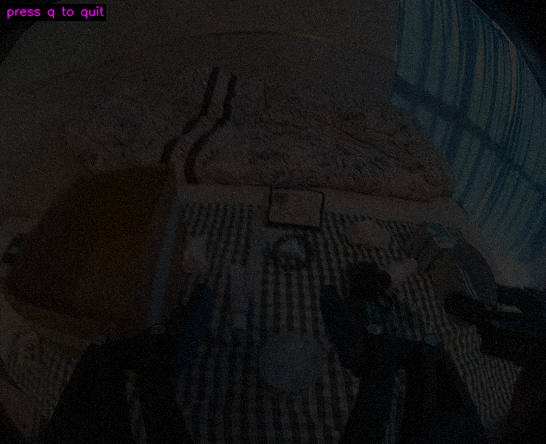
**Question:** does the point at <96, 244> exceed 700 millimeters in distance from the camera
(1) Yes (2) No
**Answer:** 2

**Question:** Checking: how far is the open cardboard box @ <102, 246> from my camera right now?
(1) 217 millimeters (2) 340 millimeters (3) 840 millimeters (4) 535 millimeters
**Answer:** 2

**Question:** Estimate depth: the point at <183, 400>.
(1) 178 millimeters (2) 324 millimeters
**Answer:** 1

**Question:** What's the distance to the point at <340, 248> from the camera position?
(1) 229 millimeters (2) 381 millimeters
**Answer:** 2

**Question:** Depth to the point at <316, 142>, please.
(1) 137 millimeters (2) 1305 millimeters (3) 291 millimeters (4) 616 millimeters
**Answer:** 4

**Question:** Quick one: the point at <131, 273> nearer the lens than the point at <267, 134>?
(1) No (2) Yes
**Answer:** 2

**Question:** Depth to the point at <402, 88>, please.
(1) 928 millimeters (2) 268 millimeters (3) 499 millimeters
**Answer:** 1

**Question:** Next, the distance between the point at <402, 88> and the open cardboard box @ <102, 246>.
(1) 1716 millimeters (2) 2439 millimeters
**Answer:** 1

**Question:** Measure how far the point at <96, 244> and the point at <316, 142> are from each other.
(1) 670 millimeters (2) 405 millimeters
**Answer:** 1

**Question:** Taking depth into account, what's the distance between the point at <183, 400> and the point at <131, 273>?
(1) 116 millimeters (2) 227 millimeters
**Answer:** 2

